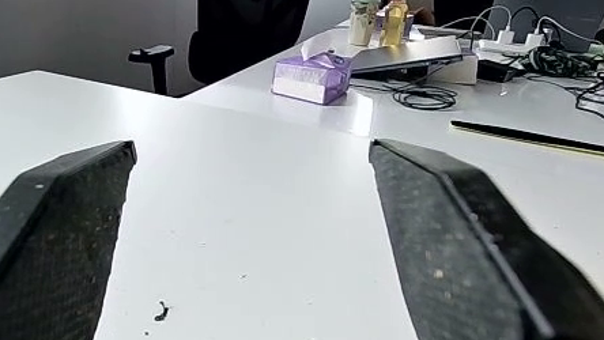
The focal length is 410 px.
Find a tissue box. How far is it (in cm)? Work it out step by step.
Position in the image: (319, 78)
Edge pixels: (274, 78), (348, 78)
Span in the image = 348 - 274 = 74 px
Actual span ≈ 12.5 cm
Depth = focal length × actual span / span in the image = 410 × 12.5 / 74 = 69.3 cm
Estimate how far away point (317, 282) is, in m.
0.270
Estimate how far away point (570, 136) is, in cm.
58.9
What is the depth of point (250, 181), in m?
0.391
